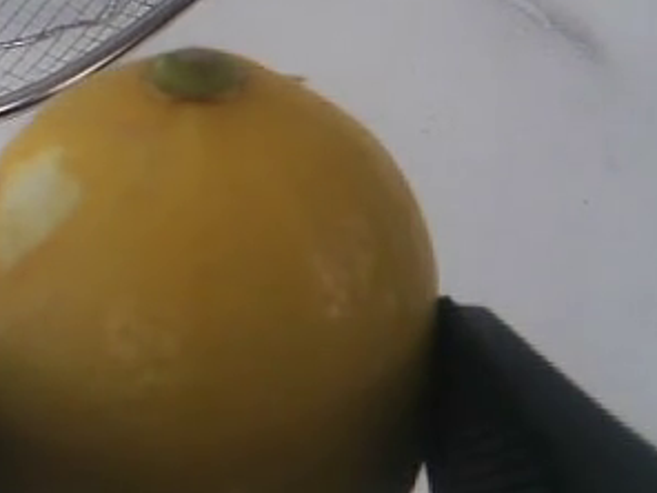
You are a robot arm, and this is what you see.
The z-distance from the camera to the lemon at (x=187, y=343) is 3.9 inches.
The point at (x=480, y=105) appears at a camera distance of 13.9 inches.
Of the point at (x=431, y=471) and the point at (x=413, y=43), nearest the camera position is the point at (x=431, y=471).
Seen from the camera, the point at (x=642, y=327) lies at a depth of 13.2 inches.
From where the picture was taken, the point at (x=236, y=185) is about 4.0 inches away.
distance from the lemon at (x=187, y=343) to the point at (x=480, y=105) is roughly 10.5 inches
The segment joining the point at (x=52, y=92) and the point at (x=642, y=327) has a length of 7.1 inches.
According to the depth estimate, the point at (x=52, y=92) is 11.6 inches from the camera.
